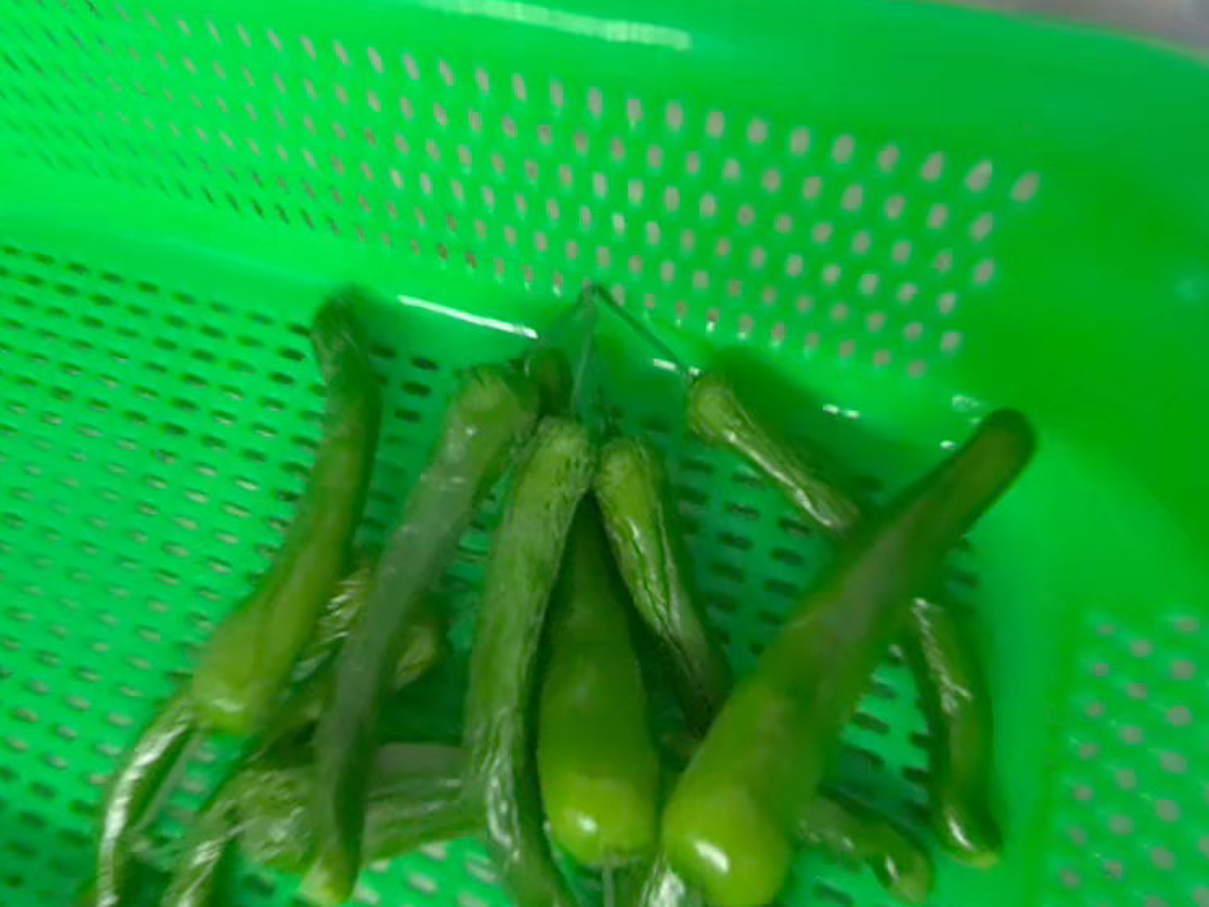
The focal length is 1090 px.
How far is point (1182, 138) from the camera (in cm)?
16.2
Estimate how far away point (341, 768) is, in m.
0.210
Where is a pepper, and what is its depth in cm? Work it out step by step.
Pixel: (758, 766)
Endpoints: (699, 889), (949, 454)
Size in pixels = sqrt((949 - 699)**2 + (889 - 454)**2) = 502 px
Physical size ~ 9.0 cm
Distance from the camera = focal length * physical size / size in pixels = 1090 * 9.0 / 502 = 19.5 cm
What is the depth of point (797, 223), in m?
0.207
